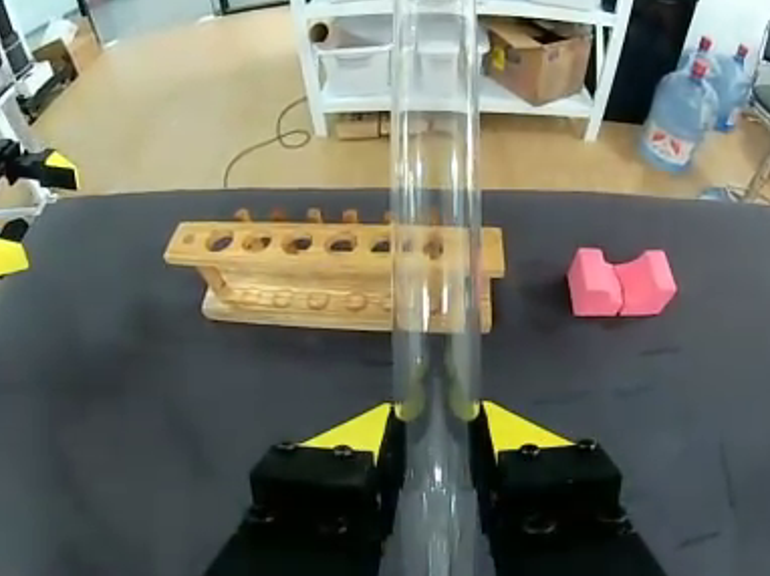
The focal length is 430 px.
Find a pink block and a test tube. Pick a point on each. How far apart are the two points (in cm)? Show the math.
Pink block: pixel (593, 286), depth ≈ 31.3 cm
Test tube: pixel (432, 57), depth ≈ 9.6 cm
Difference in the image plane ≈ 13.6 cm
Depth difference = 31.3 - 9.6 = 21.7 cm
Total distance = √(difference in the image plane² + depth difference²) = √(13.6² + 21.7²) = 25.6 cm
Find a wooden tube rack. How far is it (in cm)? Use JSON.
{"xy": [303, 286], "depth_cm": 32.7}
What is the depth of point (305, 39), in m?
1.310
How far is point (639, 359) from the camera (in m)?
0.317
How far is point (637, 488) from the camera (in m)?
0.252
